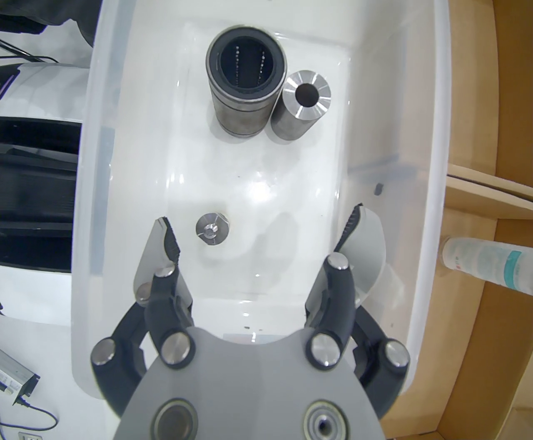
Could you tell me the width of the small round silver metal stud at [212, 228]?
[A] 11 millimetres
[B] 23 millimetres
B
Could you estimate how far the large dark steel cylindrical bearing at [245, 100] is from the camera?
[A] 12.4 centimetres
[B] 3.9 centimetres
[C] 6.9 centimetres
A
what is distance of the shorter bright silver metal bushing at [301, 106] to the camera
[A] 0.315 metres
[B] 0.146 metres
B
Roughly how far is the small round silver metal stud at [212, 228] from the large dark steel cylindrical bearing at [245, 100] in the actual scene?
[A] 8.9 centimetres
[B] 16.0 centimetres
A
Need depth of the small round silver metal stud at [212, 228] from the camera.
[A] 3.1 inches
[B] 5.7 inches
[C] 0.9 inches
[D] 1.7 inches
B
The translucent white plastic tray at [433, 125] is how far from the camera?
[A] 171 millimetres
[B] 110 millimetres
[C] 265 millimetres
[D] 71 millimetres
B
